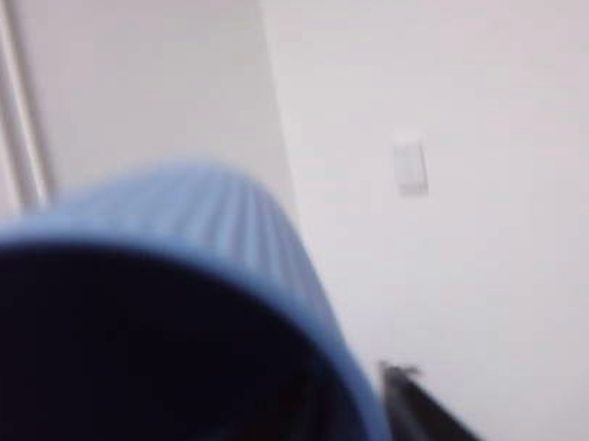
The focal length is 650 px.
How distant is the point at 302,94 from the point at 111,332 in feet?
3.661

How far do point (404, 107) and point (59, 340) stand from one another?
0.910m

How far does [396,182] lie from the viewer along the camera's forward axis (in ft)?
3.545

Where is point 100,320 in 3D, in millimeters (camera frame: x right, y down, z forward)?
(-50, 26, 173)

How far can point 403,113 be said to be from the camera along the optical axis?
3.355ft

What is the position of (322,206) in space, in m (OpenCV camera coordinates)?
(0.056, -0.027, 1.296)

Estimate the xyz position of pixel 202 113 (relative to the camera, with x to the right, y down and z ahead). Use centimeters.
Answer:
(-15.5, -18.3, 115.0)

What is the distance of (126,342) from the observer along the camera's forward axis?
0.178 meters

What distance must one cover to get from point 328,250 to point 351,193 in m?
0.170

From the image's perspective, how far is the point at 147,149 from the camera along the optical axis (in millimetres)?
1102

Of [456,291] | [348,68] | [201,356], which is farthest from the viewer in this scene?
[348,68]

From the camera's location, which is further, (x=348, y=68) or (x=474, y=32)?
(x=348, y=68)

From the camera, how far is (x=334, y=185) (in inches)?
48.94

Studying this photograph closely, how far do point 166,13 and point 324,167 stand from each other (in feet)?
1.252

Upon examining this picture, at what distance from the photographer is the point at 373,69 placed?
1.057 m

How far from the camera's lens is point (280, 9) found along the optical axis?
1.245 metres

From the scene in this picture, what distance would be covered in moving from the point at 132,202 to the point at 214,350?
0.246 feet

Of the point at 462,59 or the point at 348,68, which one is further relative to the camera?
the point at 348,68

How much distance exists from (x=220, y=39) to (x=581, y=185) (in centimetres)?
66.4

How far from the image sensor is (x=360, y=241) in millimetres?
1216

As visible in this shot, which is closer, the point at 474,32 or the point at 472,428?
the point at 474,32

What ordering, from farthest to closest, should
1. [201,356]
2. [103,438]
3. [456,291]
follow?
[456,291] > [201,356] > [103,438]

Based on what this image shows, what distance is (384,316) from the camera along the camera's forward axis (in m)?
1.208
